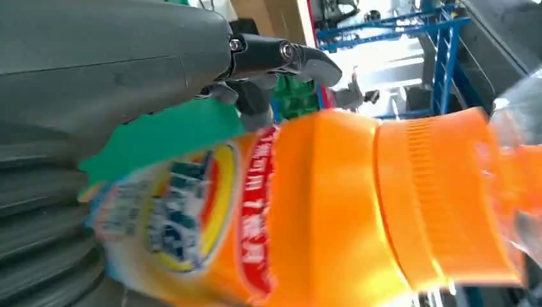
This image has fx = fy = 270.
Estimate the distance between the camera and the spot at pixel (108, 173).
16.0 inches
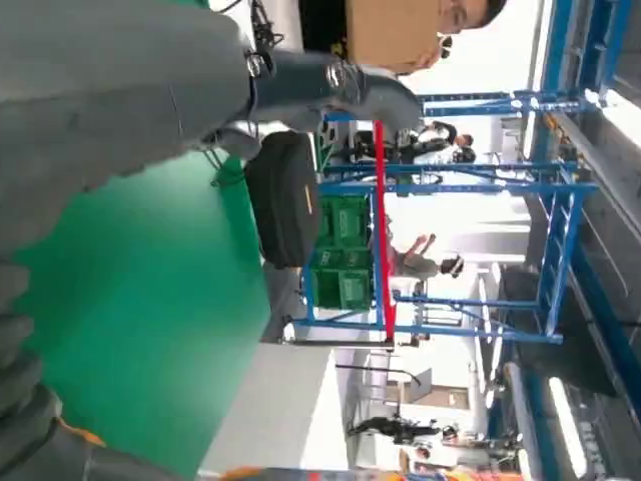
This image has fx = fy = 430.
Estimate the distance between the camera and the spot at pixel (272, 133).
36.5 inches
